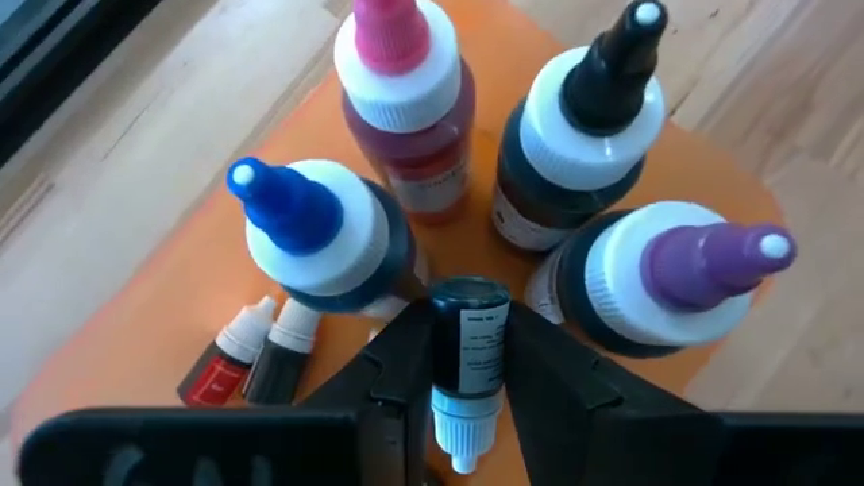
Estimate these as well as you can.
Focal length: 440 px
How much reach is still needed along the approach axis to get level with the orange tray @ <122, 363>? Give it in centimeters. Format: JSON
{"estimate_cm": 5.8}

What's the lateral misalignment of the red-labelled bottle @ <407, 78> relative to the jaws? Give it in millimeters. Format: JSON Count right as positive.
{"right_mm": -16}

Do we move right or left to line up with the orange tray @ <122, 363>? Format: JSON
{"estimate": "left"}

